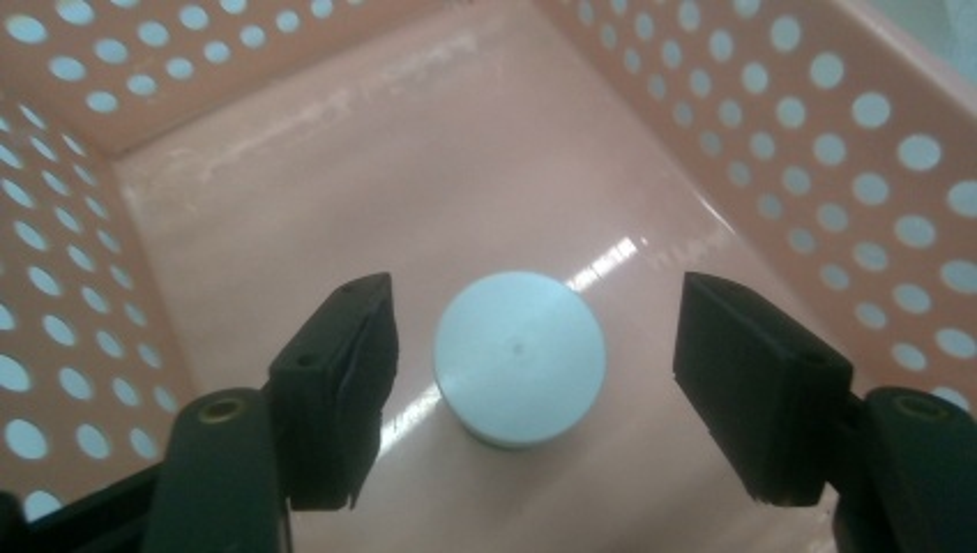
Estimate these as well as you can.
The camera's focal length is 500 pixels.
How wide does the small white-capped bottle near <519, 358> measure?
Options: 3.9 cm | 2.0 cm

3.9 cm

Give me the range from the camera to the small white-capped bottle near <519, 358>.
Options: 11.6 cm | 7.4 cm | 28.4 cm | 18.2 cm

11.6 cm

